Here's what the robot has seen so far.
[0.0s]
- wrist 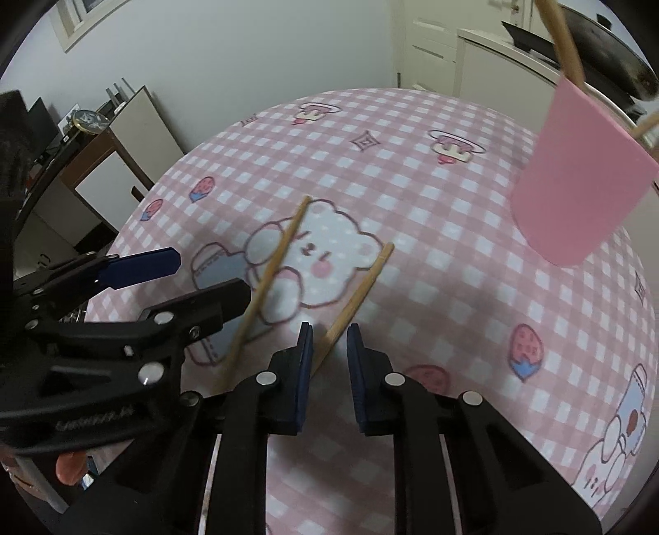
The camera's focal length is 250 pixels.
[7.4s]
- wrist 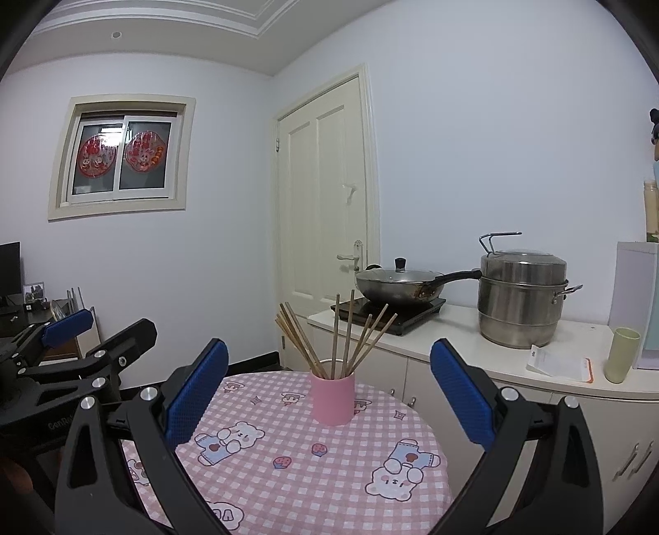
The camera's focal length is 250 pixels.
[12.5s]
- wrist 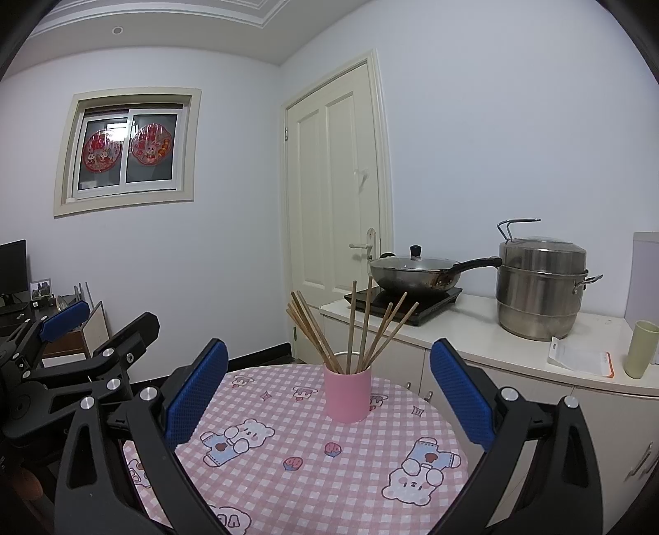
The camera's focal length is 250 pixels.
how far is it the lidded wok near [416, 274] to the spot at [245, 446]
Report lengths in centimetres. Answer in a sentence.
Measured in 3D, the distance from the lidded wok near [416, 274] to the spot at [245, 446] is 58.6 centimetres.
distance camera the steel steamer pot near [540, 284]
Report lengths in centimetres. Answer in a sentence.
The steel steamer pot near [540, 284] has a depth from the camera of 43.2 centimetres.
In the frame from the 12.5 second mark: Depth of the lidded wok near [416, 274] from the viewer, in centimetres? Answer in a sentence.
Relative to the camera, the lidded wok near [416, 274] sits at a depth of 67.9 centimetres.
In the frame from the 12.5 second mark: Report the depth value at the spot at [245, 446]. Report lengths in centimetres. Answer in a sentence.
From the lens, the spot at [245, 446] is about 31.4 centimetres away.
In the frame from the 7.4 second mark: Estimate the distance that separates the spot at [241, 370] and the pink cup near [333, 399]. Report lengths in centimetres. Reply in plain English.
Straight-line distance, the spot at [241, 370] to the pink cup near [333, 399]: 162.8 centimetres.
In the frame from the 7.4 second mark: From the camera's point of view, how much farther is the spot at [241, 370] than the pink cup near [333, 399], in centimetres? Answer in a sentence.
Measured from the camera, the spot at [241, 370] sits behind the pink cup near [333, 399] by 137.5 centimetres.
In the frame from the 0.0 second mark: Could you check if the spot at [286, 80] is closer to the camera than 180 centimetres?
Yes
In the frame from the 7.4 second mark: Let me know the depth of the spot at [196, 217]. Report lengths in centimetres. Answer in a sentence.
As far as I can tell, the spot at [196, 217] is 150.5 centimetres from the camera.
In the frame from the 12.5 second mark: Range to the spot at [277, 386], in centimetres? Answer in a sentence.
The estimated depth of the spot at [277, 386] from the camera is 49.8 centimetres.
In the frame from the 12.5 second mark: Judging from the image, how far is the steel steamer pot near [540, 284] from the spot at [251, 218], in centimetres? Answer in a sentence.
The actual distance between the steel steamer pot near [540, 284] and the spot at [251, 218] is close to 167.7 centimetres.
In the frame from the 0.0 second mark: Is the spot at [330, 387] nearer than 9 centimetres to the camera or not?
No
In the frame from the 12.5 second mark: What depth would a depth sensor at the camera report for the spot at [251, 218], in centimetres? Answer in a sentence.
The range from the camera to the spot at [251, 218] is 170.4 centimetres.
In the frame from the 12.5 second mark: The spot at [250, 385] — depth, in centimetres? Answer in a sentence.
The spot at [250, 385] has a depth from the camera of 49.5 centimetres.
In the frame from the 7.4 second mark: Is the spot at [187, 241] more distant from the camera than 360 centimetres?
No
